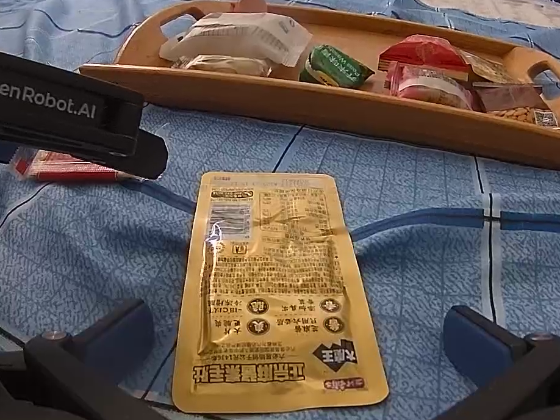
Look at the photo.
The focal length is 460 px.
Find the depth of the yellow snack packet at <277, 329>. Give it in inches. 5.7 in
Judging by the image, how wide do you think the yellow snack packet at <277, 329> is, in inches? 2.5 in
